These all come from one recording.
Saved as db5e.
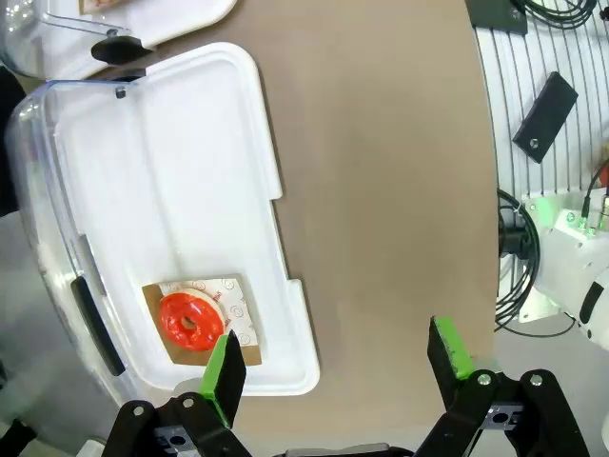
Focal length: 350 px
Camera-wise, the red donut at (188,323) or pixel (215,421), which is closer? pixel (215,421)
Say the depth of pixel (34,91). ~8.0in
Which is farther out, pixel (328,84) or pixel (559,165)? pixel (559,165)
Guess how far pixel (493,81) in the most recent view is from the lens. ~17.7in
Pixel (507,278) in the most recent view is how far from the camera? ~20.2in
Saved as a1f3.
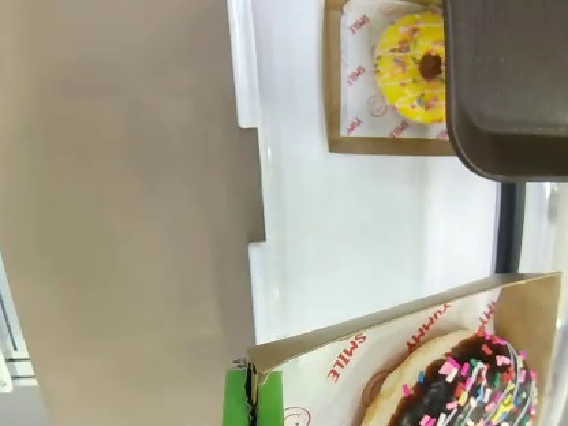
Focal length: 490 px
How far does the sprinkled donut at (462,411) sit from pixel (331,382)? ~2.1in
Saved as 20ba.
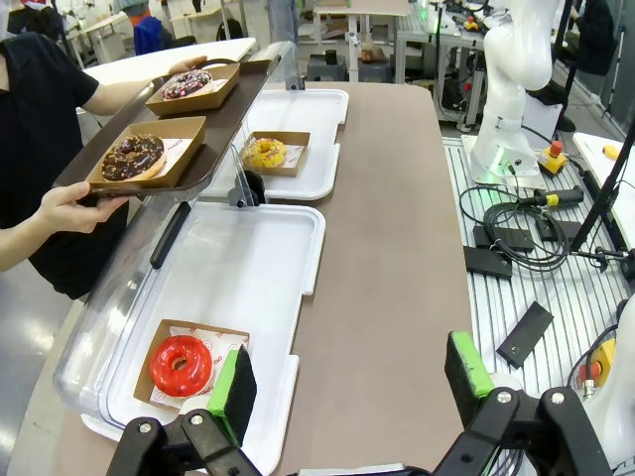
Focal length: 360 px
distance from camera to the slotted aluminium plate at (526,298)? ~26.6in
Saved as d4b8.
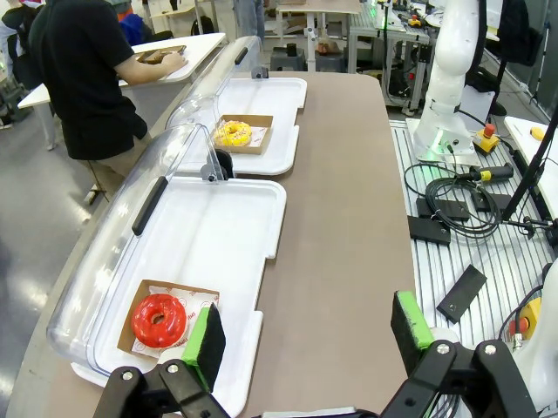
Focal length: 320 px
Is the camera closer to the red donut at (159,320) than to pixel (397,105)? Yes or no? yes
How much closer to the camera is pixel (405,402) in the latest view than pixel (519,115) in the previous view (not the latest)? 28.6in
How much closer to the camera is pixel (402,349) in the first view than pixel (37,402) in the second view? 40.0in
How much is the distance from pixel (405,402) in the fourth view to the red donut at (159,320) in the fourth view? ~17.8in
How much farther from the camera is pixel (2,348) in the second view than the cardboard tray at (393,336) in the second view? ~17.2in
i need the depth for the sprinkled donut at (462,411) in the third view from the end ~6.5in
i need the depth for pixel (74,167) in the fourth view ~88.0in
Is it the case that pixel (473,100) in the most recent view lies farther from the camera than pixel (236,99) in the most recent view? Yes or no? yes
